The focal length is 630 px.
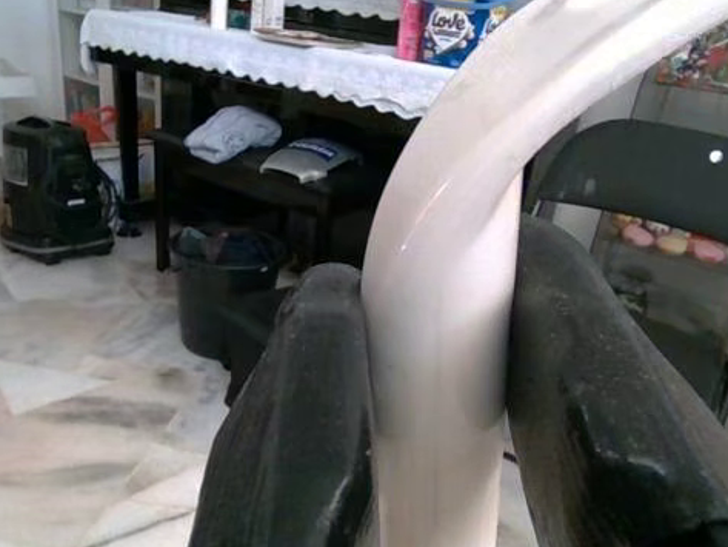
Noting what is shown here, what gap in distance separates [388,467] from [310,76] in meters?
1.537

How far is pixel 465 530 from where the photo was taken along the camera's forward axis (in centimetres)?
9.6

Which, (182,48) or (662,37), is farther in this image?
(182,48)

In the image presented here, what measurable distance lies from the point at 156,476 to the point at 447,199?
1195 mm

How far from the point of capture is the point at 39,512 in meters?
1.025

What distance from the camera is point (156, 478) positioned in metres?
1.127

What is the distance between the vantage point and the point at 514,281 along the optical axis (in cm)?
7.8

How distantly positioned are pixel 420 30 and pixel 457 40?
0.304ft

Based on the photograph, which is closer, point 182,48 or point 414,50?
point 414,50

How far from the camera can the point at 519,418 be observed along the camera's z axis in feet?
0.237

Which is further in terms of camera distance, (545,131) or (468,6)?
(468,6)

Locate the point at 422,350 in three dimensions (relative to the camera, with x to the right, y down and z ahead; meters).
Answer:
(0.007, 0.010, 0.078)

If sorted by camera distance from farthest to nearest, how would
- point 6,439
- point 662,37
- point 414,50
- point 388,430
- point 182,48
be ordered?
point 182,48, point 414,50, point 6,439, point 388,430, point 662,37

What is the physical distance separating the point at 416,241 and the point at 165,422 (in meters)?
1.310

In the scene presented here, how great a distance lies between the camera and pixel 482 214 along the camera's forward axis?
71mm

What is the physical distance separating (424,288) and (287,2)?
6.237 feet

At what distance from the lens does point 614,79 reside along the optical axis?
67 millimetres

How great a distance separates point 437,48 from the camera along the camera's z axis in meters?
1.409

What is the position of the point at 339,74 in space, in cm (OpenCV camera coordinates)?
(-5.8, -47.4, 149.1)

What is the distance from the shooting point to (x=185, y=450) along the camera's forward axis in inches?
47.64

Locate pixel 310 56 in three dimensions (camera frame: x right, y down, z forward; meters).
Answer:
(-0.131, -0.529, 1.521)

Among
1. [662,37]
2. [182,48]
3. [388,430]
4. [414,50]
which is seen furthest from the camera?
[182,48]

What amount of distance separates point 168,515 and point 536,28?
1.138 meters
